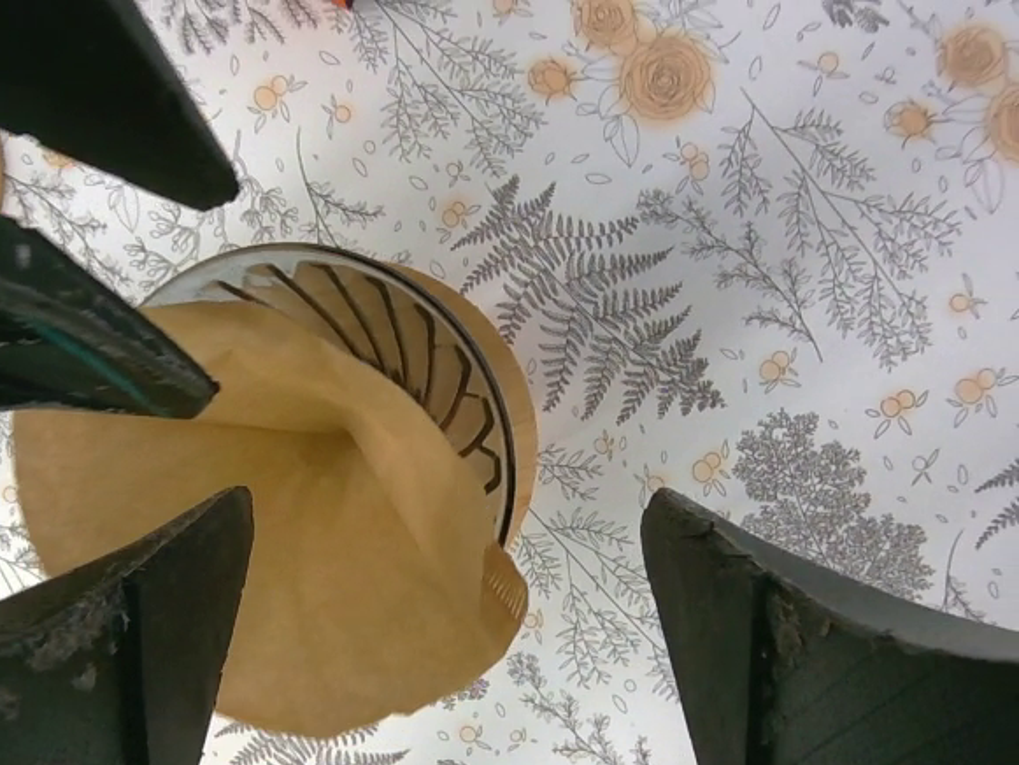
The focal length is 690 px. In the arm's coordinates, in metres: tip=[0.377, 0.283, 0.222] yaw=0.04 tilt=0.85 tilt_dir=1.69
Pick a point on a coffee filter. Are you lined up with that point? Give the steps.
Coffee filter: at (285, 562)
Where the gripper would land, going straight down: (445, 504)
Offset right in the picture ≈ -0.047 m
Offset up in the picture ≈ -0.021 m
Picture right, in the arm's axes = (cos(yaw), sin(yaw)) = (cos(0.04), sin(0.04)) = (0.999, 0.040)
Picture up, in the arm's axes = (-sin(yaw), cos(yaw)) = (-0.040, 0.999)
Move = offset right × picture right + offset up × picture up = -0.047 × (0.999, 0.040) + (-0.021) × (-0.040, 0.999) = (-0.046, -0.023) m
Target = tip + move = (0.377, 0.283) + (-0.046, -0.023) = (0.331, 0.260) m
Length of the move = √((-0.046)² + (-0.023)²) = 0.051 m
Lined up (within 0.02 m)? 0.051 ≥ 0.02, so no
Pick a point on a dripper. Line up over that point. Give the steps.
Dripper: at (442, 376)
Where the gripper would land, going straight down: (445, 504)
Offset right in the picture ≈ -0.002 m
Offset up in the picture ≈ 0.028 m
Picture right, in the arm's axes = (cos(yaw), sin(yaw)) = (cos(0.04), sin(0.04)) = (0.999, 0.040)
Picture up, in the arm's axes = (-sin(yaw), cos(yaw)) = (-0.040, 0.999)
Move = offset right × picture right + offset up × picture up = -0.002 × (0.999, 0.040) + 0.028 × (-0.040, 0.999) = (-0.003, 0.028) m
Target = tip + move = (0.377, 0.283) + (-0.003, 0.028) = (0.374, 0.311) m
Length of the move = √((-0.003)² + 0.028²) = 0.028 m
Already lined up (within 0.02 m)? 0.028 ≥ 0.02, so no
